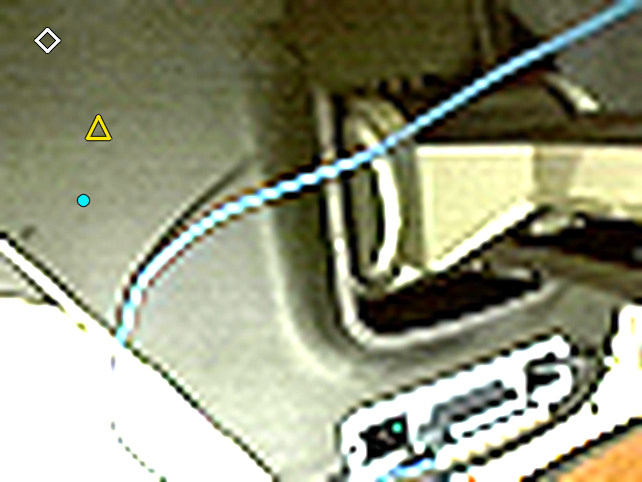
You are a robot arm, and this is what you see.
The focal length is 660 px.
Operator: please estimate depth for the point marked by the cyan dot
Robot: approx. 40.7 centimetres
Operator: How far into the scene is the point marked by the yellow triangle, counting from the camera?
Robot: approx. 40.9 centimetres
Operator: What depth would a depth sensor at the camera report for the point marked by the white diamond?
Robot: approx. 40.1 centimetres
